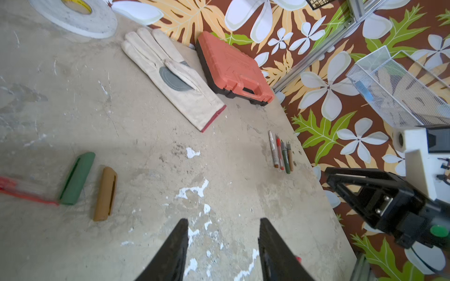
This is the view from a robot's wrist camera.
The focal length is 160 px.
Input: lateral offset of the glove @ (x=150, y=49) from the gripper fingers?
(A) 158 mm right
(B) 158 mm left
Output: (B)
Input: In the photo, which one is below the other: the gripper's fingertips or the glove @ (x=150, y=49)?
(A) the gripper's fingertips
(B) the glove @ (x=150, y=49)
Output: (A)
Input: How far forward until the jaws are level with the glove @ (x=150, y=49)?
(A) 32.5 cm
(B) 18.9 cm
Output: (A)
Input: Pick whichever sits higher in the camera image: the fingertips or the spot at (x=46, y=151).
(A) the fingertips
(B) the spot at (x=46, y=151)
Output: (B)
